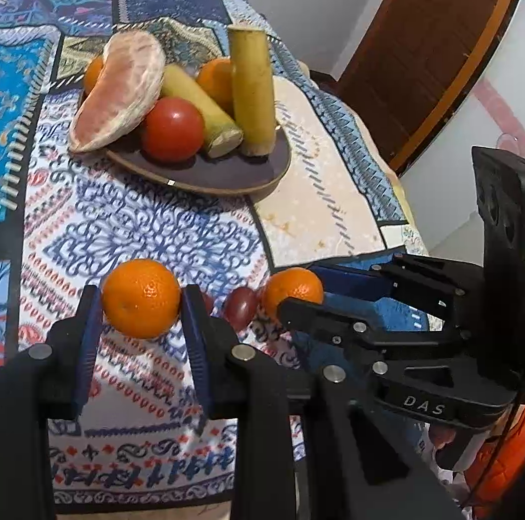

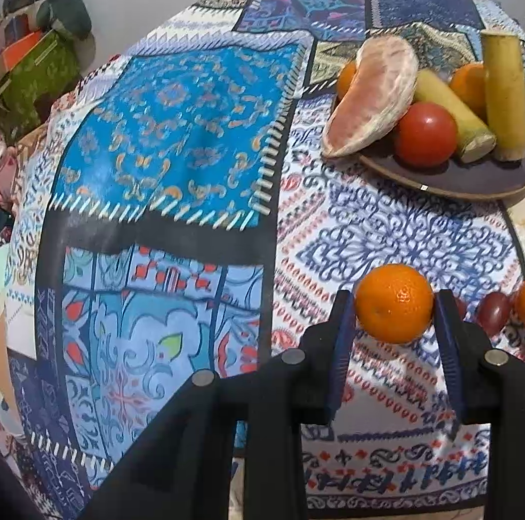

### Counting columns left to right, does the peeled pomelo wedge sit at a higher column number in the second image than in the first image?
yes

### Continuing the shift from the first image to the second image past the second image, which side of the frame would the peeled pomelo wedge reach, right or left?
right

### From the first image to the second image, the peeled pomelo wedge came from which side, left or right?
left

